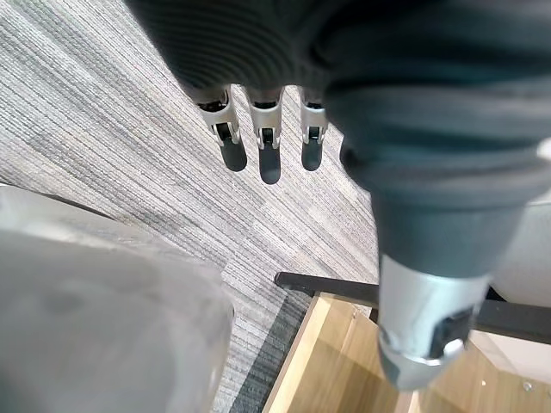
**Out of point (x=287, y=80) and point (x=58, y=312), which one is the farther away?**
Point (x=58, y=312)

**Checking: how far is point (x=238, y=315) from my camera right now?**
430mm

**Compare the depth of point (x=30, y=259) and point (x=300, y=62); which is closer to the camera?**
Point (x=300, y=62)

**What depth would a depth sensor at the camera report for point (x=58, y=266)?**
202mm

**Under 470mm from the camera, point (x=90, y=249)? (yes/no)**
Yes

